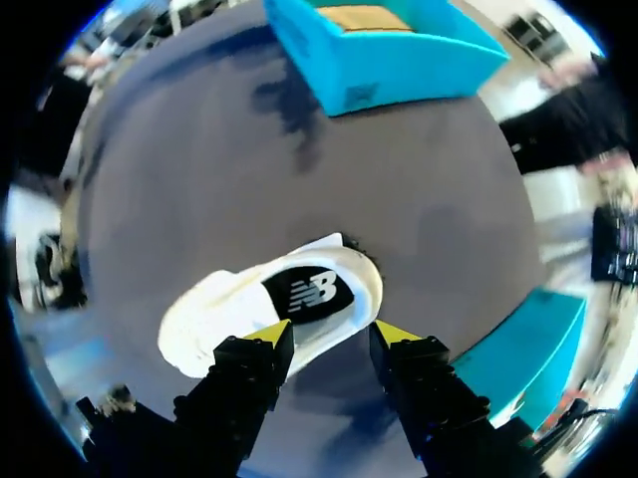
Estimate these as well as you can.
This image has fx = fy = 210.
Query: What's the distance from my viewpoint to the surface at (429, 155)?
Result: About 0.258 m.
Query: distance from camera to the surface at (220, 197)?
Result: About 0.238 m.
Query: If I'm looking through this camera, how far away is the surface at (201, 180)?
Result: About 0.236 m.
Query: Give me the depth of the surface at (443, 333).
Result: About 0.259 m.
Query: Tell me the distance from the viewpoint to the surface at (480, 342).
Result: About 0.261 m.
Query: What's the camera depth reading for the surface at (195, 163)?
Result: About 0.235 m.
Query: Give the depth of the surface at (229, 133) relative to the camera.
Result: About 0.239 m.
